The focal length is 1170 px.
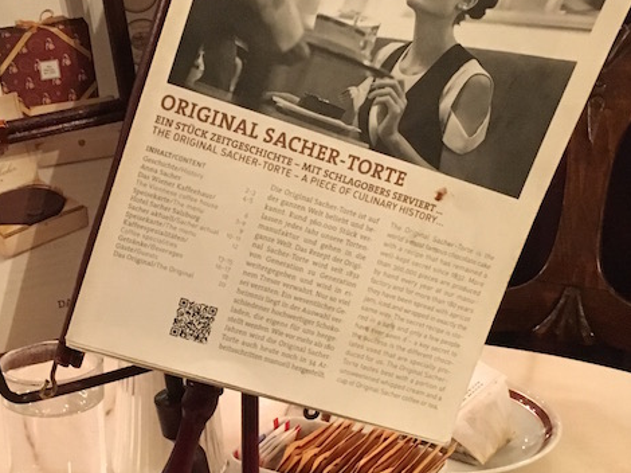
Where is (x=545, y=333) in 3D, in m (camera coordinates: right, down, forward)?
(0.24, 0.10, 1.24)

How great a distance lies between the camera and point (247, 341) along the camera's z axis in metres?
0.56

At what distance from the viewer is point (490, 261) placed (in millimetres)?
577

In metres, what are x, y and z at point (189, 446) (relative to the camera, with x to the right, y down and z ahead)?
(-0.07, 0.11, 0.61)

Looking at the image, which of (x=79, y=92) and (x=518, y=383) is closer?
(x=79, y=92)

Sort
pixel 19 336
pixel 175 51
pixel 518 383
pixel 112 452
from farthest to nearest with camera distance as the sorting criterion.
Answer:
pixel 518 383 → pixel 112 452 → pixel 19 336 → pixel 175 51

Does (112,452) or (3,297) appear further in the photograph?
(112,452)

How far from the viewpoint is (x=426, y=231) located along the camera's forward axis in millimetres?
570

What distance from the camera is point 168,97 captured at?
543mm

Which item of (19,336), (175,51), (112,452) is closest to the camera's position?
(175,51)

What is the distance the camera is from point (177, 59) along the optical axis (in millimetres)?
542

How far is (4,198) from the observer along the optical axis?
613mm

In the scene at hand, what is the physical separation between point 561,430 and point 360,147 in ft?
1.32

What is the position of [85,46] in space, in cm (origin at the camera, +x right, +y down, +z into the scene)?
(-12, -10, 61)

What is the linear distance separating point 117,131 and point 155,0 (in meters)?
0.07

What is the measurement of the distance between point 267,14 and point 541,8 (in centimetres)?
13

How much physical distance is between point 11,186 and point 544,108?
274 millimetres

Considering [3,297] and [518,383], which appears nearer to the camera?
[3,297]

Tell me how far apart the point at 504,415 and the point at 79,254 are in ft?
1.18

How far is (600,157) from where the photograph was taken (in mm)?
1213

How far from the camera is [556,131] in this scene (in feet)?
1.89

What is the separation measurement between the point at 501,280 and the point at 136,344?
182 millimetres

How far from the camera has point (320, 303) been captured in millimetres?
566
